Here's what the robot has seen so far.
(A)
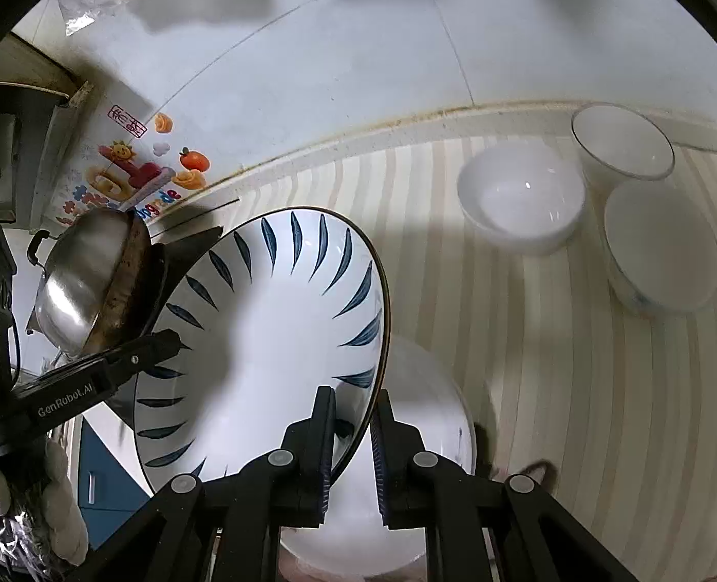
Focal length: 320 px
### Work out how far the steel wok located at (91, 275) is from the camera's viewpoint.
36.4 cm

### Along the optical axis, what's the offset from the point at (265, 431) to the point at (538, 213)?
12.0 cm

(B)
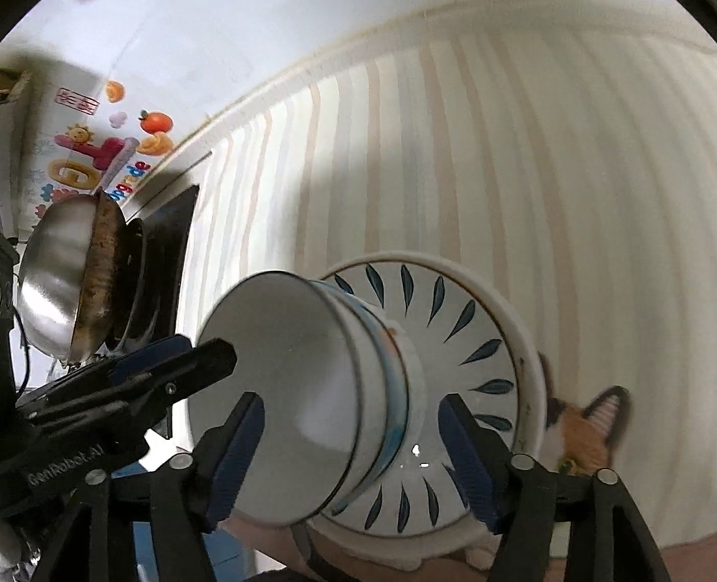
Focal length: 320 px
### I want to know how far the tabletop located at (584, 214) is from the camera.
17.9 cm

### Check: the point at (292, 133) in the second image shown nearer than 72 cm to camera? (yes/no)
yes

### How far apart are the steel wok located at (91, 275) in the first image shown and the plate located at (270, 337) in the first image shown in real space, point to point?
41.5 cm

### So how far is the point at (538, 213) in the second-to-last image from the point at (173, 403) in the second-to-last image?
35.1 cm

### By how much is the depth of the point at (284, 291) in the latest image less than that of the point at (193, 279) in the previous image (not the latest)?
5.9 cm

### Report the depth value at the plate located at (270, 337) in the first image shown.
17.9 cm

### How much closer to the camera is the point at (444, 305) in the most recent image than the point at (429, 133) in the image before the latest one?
18.4 cm

